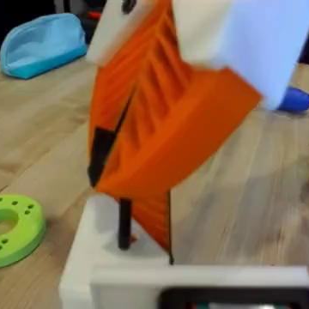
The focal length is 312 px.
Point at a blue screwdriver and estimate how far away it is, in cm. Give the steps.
Pixel: (293, 98)
Opposite edges: (296, 113), (306, 93)
Span in the image = sqrt((306 - 296)**2 + (113 - 93)**2) = 22 px
Real span ~ 4.2 cm
Depth = focal length * real span / span in the image = 312 * 4.2 / 22 = 59.6 cm
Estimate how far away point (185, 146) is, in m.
0.110
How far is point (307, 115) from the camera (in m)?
0.613
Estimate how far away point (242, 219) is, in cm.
38.3
